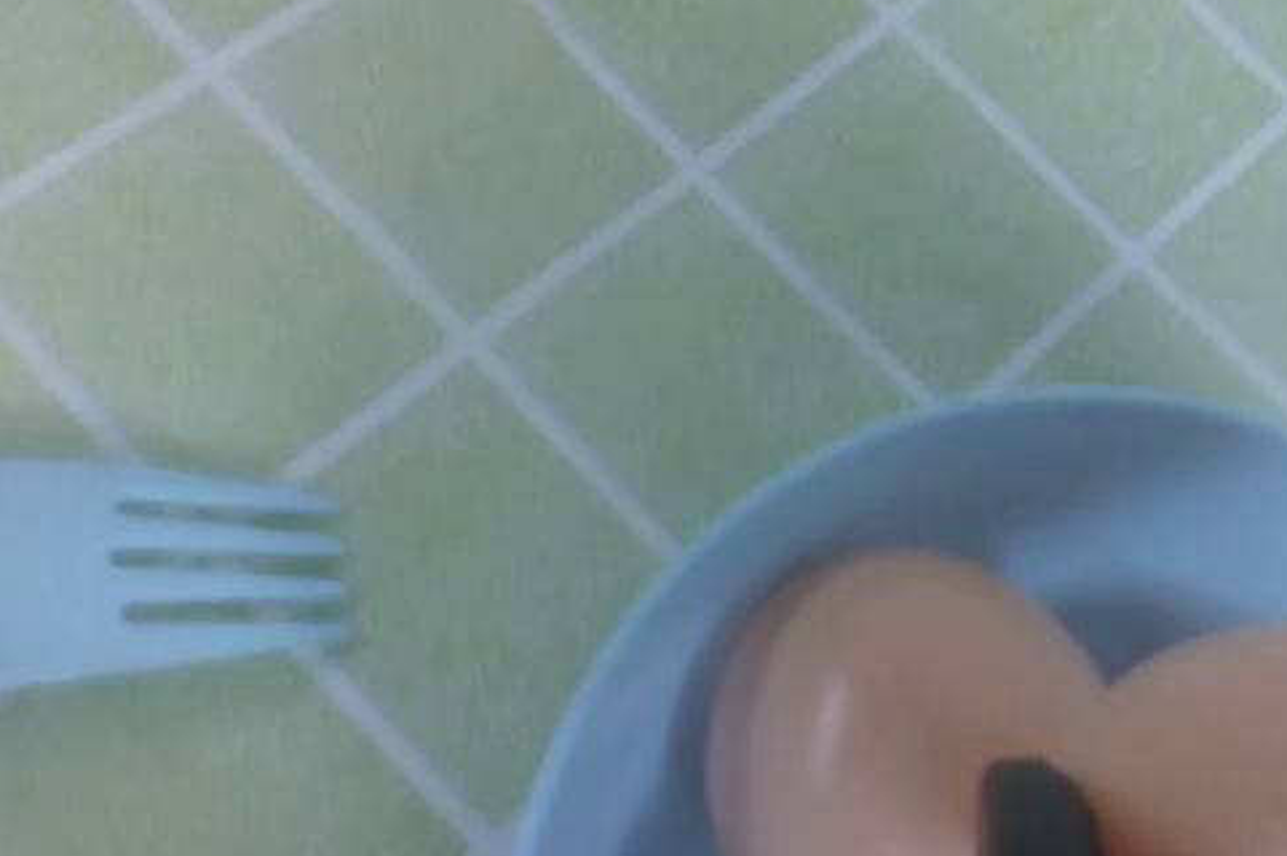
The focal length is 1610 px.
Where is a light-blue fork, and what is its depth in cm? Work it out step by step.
Pixel: (143, 568)
Edge pixels: (137, 468), (152, 668)
Span in the image = √((152 - 137)² + (668 - 468)²) = 201 px
True span ≈ 2.5 cm
Depth = focal length × true span / span in the image = 1610 × 2.5 / 201 = 20.0 cm
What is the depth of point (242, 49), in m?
0.227
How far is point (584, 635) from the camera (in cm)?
20.6
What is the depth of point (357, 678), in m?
0.199
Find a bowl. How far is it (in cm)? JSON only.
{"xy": [598, 798], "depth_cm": 16.4}
